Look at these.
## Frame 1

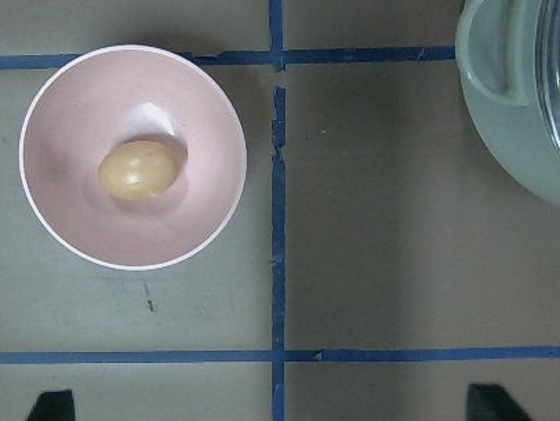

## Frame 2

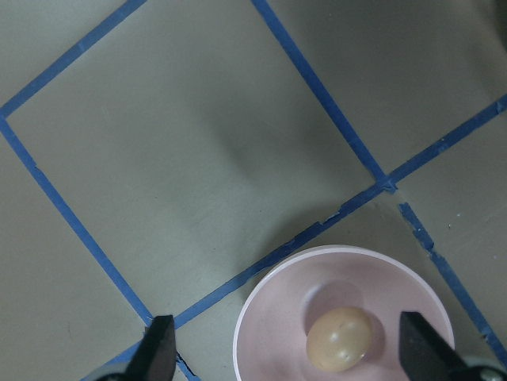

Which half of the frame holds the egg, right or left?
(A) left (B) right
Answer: (B) right
